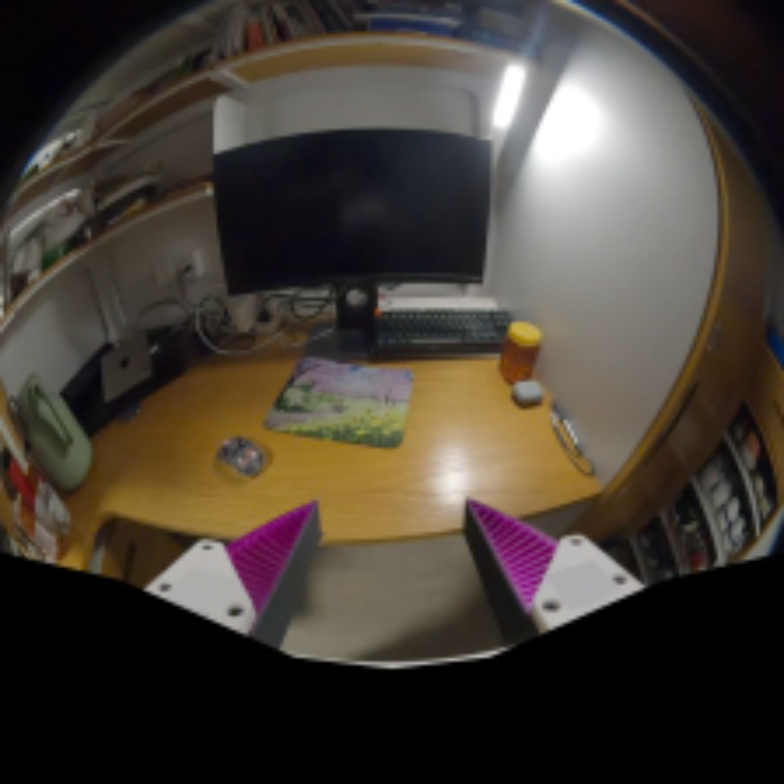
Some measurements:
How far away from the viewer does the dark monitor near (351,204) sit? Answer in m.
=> 0.50 m.
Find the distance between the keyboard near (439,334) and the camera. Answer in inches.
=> 28 in.
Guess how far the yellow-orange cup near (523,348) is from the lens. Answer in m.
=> 0.60 m.
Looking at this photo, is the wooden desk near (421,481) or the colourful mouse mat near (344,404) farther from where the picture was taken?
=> The colourful mouse mat.
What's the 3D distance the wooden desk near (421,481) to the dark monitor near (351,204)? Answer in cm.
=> 51 cm.
